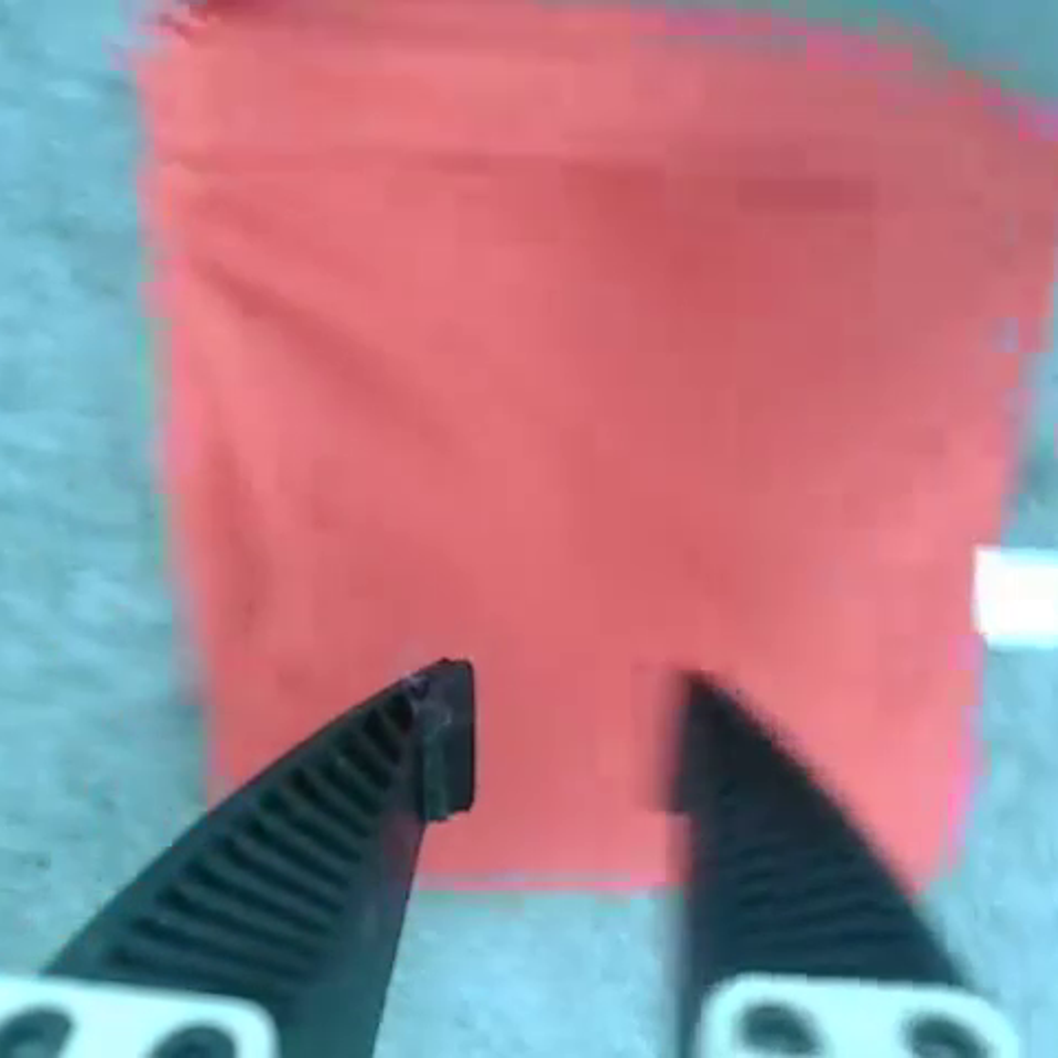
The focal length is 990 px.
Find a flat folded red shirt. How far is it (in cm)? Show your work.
Pixel: (569, 375)
Edge pixels: (162, 445), (1019, 445)
Size in the image = 1019 - 162 = 857 px
Real size ~ 17.0 cm
Distance from the camera = focal length * real size / size in the image = 990 * 17.0 / 857 = 19.6 cm
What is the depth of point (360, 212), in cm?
17.9
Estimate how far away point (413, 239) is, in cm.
18.1
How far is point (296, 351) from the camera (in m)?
0.184
